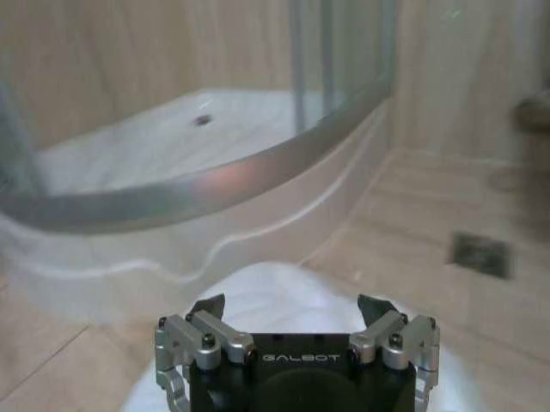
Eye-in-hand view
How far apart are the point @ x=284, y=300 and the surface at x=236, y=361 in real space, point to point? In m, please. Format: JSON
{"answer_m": 0.244}

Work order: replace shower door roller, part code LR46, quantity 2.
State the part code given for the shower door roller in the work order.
The part code for the shower door roller is LR46.

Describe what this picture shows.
A robot gripper is in front of a corner shower with a white base and a silver frame, in a bathroom with beige walls and a beige tiled floor.

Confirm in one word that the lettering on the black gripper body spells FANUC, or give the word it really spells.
GALBOT

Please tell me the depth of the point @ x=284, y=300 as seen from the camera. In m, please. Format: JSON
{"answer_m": 0.365}

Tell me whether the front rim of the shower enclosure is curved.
Yes, the front rim of the shower enclosure is curved.

